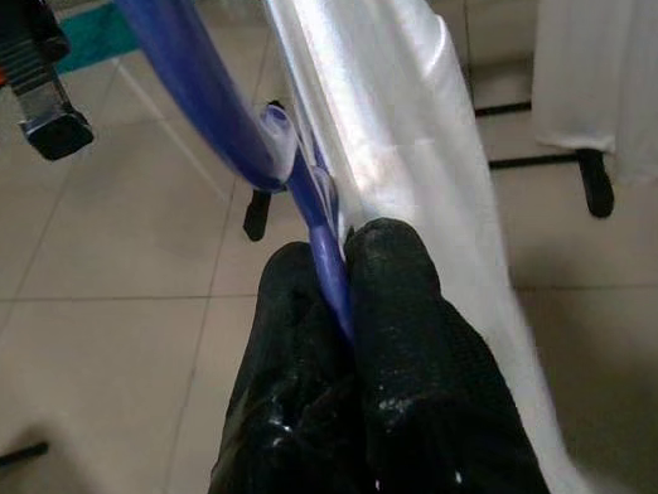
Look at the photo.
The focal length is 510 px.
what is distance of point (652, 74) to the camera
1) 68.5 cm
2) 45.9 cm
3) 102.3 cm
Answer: 1)
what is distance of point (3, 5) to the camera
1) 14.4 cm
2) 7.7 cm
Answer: 1)
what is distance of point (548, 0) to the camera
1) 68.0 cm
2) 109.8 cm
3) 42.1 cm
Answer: 1)
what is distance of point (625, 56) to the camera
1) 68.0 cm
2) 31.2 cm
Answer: 1)
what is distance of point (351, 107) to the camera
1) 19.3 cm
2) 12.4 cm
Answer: 2)
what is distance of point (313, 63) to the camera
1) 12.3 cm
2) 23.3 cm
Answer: 1)
